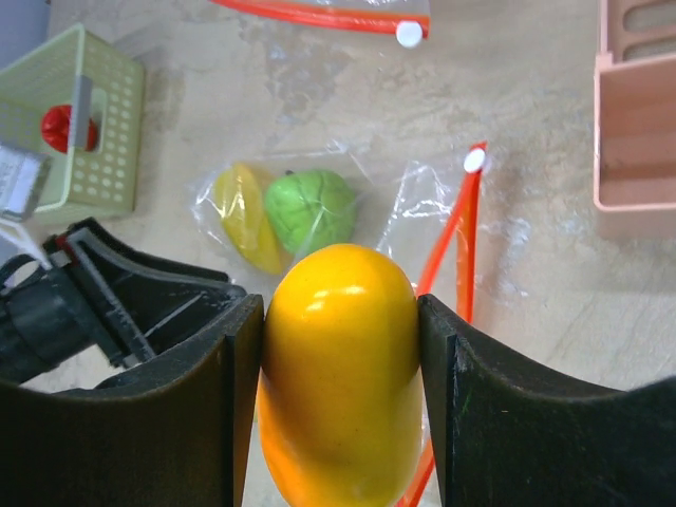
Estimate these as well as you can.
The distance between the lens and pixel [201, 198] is 44.3cm.
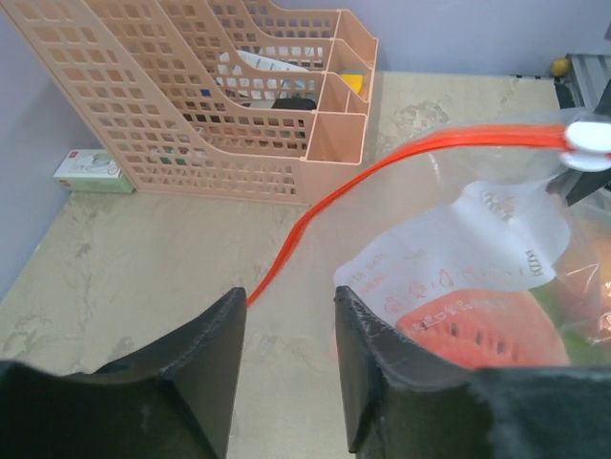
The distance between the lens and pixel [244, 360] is 39.7cm.
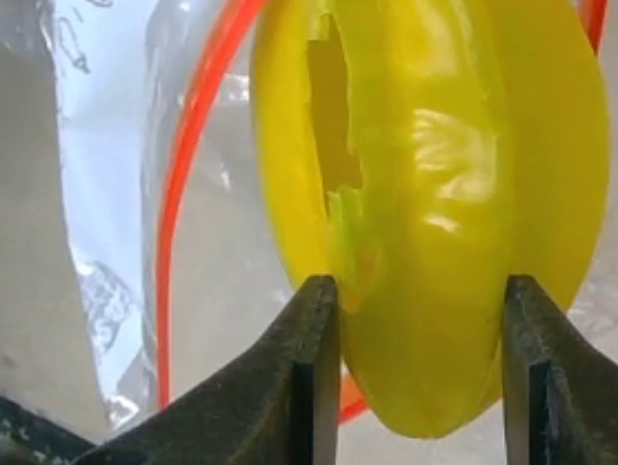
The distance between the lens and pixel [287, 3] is 14.6cm.
